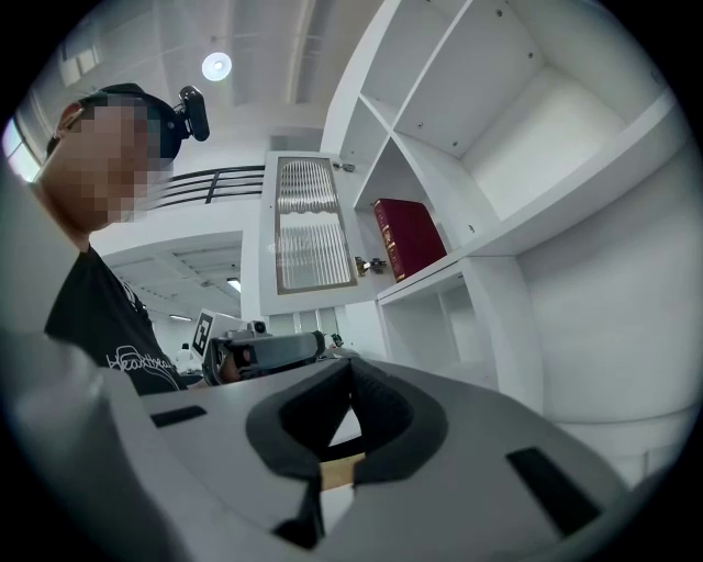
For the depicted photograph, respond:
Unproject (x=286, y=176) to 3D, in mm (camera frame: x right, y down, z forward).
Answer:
(-232, -366, 506)

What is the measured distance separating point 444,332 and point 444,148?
0.523 meters

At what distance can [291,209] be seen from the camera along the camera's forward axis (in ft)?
1.540

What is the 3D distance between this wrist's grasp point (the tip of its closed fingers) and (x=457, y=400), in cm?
7.3

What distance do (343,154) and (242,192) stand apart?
2.008 m

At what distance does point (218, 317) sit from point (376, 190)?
497 millimetres

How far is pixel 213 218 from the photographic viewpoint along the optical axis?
1431 millimetres

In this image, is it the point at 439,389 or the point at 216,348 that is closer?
the point at 439,389

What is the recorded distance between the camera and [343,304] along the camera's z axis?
0.416 m

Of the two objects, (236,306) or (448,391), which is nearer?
(448,391)

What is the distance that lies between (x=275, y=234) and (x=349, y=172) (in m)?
0.401

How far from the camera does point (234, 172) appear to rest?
74.12 inches

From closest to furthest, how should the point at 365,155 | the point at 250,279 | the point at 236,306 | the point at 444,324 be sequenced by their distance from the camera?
the point at 444,324 < the point at 365,155 < the point at 250,279 < the point at 236,306

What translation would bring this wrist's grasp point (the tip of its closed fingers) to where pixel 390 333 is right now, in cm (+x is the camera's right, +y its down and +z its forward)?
(10.6, 8.4, 30.6)

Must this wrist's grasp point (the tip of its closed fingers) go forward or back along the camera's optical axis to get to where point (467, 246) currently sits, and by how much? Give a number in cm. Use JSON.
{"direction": "forward", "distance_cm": 9.0}

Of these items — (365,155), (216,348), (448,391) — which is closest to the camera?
(448,391)

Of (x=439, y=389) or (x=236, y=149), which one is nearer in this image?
(x=439, y=389)

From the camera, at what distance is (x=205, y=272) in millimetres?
2451

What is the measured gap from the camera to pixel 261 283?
373 millimetres

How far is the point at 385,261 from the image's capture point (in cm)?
48.6

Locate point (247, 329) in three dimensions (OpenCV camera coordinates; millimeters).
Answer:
(-138, 66, 194)

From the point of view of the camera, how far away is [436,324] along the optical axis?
1.527 ft

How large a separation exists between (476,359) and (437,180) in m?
0.484

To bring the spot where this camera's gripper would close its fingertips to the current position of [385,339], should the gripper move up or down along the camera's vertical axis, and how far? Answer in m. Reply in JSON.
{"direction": "down", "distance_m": 0.104}

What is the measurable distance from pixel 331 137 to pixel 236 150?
7.460ft

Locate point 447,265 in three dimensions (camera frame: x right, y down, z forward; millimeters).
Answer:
(145, -23, 231)

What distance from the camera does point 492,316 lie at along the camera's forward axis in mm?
185
